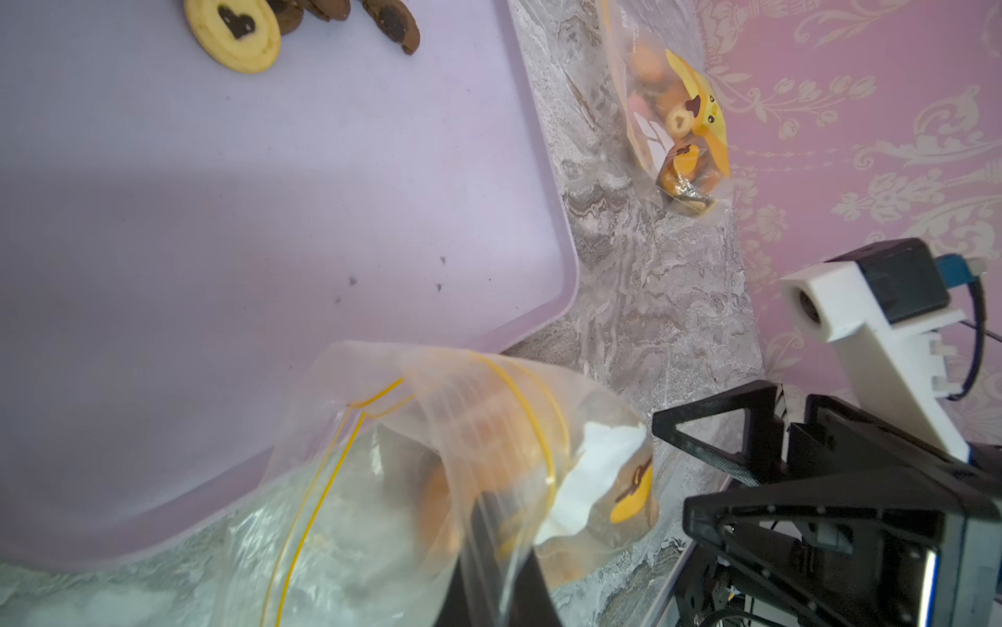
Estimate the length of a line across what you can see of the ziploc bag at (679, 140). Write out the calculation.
Actual span ≈ 19.5 cm
Edge pixels: (648, 27), (699, 214)
Span in pixels = √((699 − 648)² + (214 − 27)²) = 194 px
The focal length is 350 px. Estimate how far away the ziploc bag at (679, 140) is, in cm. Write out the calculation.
Depth = focal length × actual span / span in pixels = 350 × 19.5 / 194 = 35.2 cm
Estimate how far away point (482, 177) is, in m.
0.22
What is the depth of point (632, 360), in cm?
31.1
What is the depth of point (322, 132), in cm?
16.2
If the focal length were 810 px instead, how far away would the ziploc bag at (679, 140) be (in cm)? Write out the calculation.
Depth = focal length × actual span / span in pixels = 810 × 19.5 / 194 = 81.4 cm
